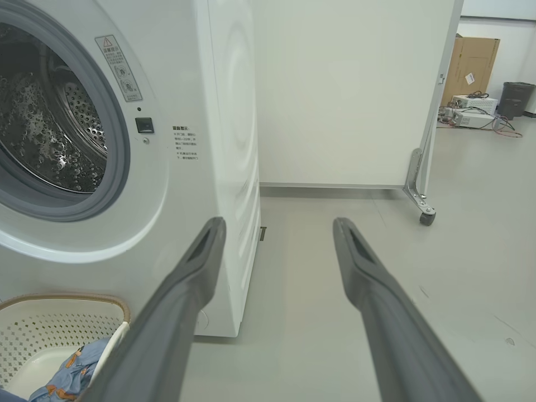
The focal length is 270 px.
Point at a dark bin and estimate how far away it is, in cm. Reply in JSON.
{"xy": [517, 98], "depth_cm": 230.1}
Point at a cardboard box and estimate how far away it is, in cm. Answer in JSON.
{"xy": [470, 61], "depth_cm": 243.9}
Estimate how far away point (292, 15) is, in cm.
79.4
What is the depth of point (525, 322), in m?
0.604
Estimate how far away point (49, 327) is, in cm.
53.8
